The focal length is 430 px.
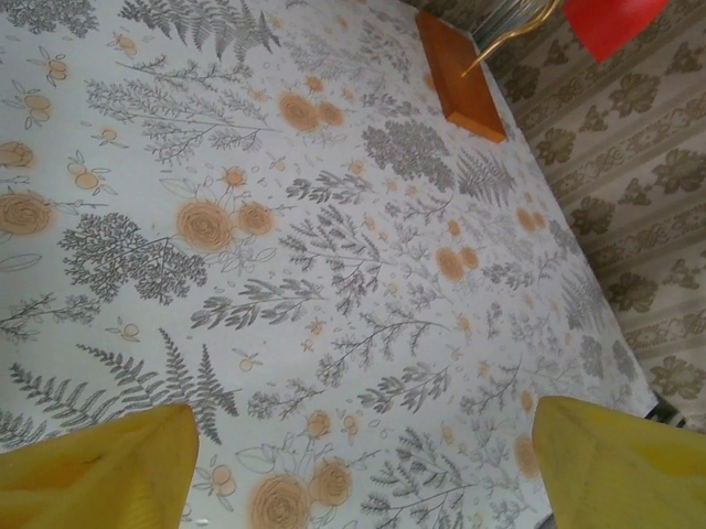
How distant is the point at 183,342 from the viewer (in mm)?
267

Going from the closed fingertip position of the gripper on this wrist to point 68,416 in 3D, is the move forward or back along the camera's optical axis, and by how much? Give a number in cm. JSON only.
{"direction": "forward", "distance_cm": 12.4}

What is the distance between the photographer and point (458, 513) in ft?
1.099

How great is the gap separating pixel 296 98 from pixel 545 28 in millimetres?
575

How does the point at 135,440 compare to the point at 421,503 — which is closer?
the point at 135,440

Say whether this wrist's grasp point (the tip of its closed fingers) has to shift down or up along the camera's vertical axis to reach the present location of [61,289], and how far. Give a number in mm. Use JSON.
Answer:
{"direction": "up", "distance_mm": 21}

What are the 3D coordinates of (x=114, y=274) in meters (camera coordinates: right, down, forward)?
(-0.148, 0.006, 0.259)

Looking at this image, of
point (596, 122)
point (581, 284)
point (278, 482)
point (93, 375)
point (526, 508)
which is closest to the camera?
point (93, 375)

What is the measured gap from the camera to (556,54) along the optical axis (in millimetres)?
747

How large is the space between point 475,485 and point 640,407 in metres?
0.370

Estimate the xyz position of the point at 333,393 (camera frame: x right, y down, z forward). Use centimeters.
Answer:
(-1.7, 9.4, 31.5)

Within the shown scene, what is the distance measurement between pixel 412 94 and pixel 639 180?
0.393 meters

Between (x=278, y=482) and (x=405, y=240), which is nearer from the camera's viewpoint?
(x=278, y=482)

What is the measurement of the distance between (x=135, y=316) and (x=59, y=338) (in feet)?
0.130

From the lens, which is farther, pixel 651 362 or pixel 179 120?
pixel 651 362

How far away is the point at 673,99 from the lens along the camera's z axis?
0.627m

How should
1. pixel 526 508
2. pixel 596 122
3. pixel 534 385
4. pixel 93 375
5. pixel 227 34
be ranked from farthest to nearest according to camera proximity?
pixel 596 122, pixel 534 385, pixel 227 34, pixel 526 508, pixel 93 375

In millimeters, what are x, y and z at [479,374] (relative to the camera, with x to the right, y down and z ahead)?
(120, 106, 418)

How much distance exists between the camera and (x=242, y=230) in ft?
1.070

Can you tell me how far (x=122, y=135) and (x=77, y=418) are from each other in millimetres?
191

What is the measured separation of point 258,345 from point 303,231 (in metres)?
0.109

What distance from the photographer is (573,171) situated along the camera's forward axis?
2.433ft

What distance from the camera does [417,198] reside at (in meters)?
0.480

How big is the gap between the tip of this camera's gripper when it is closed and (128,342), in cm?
20.6

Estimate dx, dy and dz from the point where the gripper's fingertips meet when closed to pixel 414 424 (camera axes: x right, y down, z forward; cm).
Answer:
(4.4, 9.5, 25.2)

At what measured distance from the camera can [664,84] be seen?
634 mm

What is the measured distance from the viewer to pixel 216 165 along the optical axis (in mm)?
337
